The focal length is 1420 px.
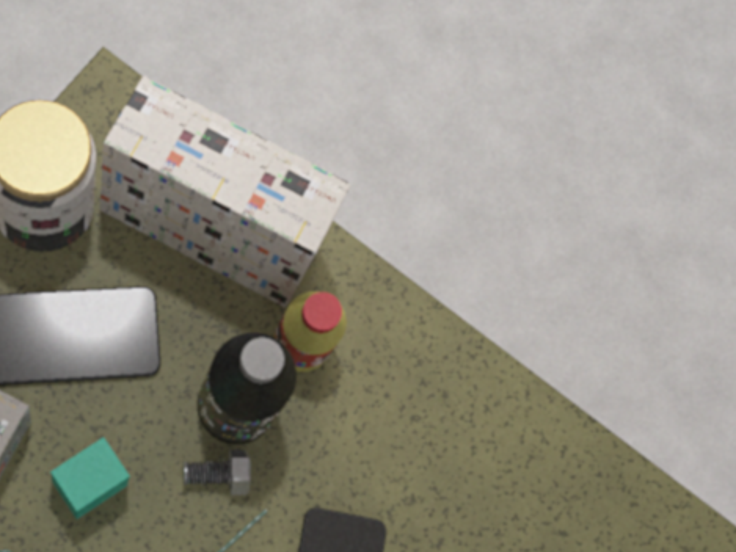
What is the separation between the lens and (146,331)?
116.2 centimetres

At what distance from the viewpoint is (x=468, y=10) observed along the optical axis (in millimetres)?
2045

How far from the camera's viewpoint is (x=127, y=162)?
1.06 metres

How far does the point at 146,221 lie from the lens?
116.3 centimetres

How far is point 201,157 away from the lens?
1.06m

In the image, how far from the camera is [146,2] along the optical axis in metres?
1.95

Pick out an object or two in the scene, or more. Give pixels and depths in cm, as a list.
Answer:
- bottle (245, 388): 102.4 cm
- bolt (222, 472): 112.7 cm

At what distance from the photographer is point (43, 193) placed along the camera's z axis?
41.08 inches

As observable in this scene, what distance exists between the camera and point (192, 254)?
118.6cm
